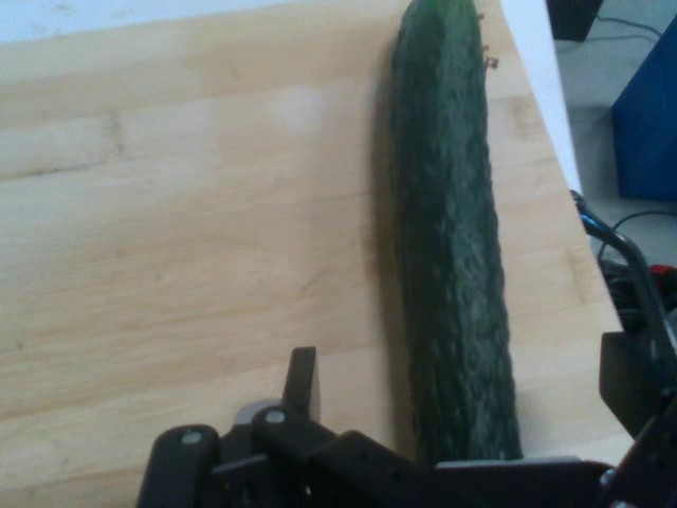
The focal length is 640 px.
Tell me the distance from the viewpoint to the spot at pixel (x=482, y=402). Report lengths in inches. 7.9 in
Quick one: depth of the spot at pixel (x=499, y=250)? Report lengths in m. 0.228 m
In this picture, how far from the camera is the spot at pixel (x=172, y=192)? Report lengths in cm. 25.9 cm
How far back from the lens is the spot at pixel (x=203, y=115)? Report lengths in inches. 10.7 in
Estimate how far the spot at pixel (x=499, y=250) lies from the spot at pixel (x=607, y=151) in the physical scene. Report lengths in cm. 92.0 cm
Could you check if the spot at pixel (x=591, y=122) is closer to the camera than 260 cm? Yep
